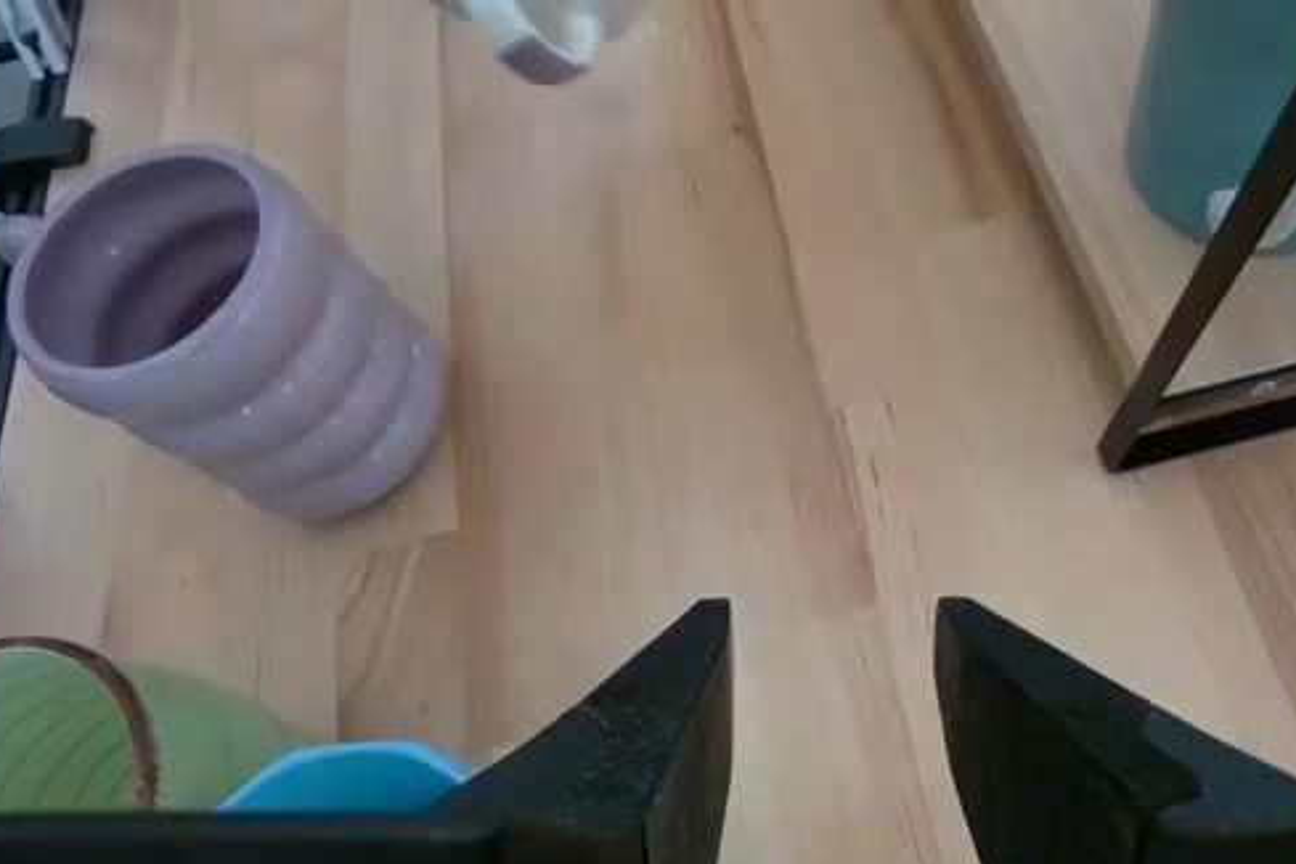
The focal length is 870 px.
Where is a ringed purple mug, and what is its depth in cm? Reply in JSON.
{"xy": [271, 401], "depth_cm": 24.9}
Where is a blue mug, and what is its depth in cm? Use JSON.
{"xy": [1231, 49], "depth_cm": 21.3}
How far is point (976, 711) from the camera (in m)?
0.091
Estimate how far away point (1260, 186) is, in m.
0.168
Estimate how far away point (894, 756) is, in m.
0.262
